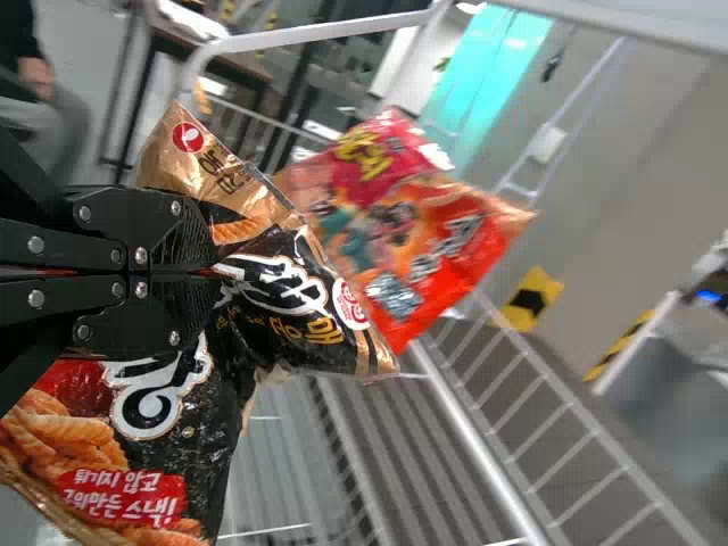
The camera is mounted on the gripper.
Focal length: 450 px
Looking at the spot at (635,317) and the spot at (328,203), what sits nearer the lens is the spot at (328,203).
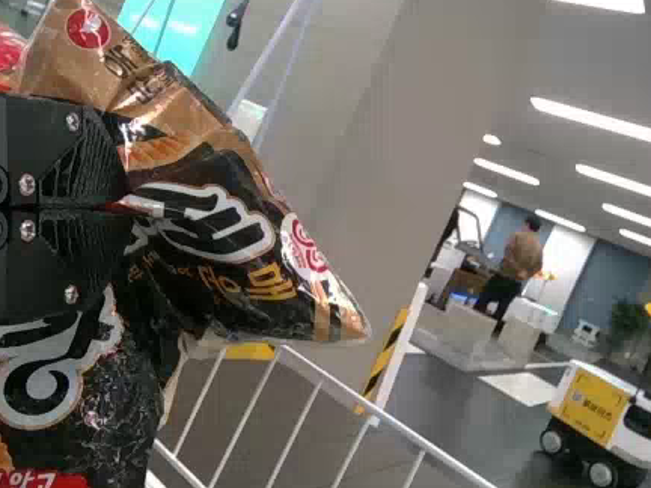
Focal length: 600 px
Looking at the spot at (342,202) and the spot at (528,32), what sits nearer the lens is the spot at (342,202).
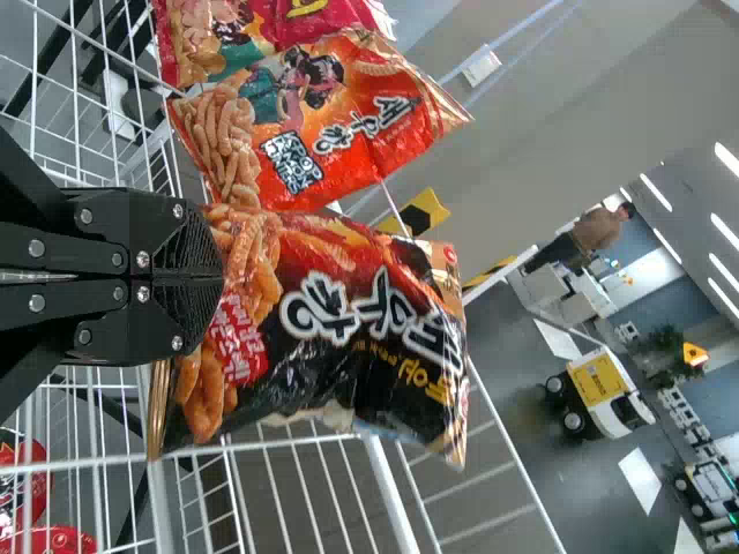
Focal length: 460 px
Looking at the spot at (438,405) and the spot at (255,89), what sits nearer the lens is the spot at (438,405).
